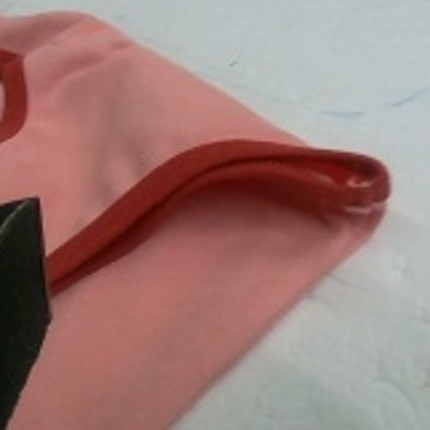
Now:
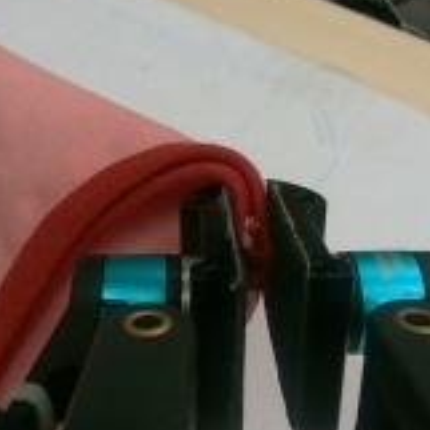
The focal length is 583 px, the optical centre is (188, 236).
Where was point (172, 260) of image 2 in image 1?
on the gripper
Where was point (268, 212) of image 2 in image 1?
on the gripper
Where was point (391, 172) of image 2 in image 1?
out of view
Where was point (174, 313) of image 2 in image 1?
on the gripper
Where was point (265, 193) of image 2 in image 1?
on the gripper
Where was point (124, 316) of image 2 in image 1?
on the gripper
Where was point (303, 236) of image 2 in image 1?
on the gripper
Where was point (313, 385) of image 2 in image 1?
on the gripper
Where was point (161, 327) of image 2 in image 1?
on the gripper
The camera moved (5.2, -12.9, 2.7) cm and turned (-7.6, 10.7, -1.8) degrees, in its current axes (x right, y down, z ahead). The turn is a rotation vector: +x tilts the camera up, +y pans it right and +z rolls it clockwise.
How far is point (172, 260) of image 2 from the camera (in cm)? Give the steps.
Match in image 1: it moves with the camera, so can't triangulate
Depth by eye ≈ 8.9 cm
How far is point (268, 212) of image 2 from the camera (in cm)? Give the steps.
Match in image 1: it moves with the camera, so can't triangulate
Depth by eye ≈ 10.6 cm
